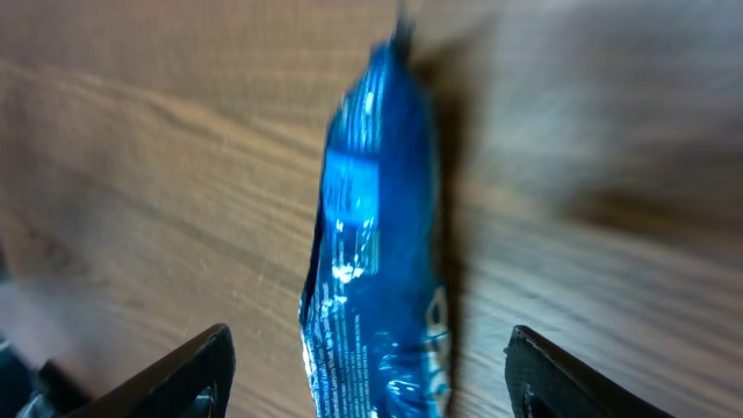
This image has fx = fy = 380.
**how far till the fingertips are even with the blue packet at <373, 301>
Reply in plain English.**
It's 1.0 inches.

